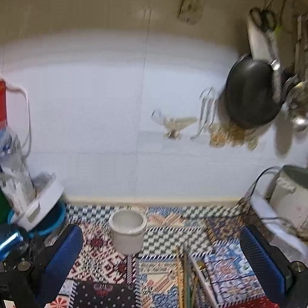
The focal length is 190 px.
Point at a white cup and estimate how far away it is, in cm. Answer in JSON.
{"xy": [127, 231], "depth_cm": 40.9}
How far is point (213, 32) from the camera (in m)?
0.41
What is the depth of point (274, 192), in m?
0.63
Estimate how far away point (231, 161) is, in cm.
60.9
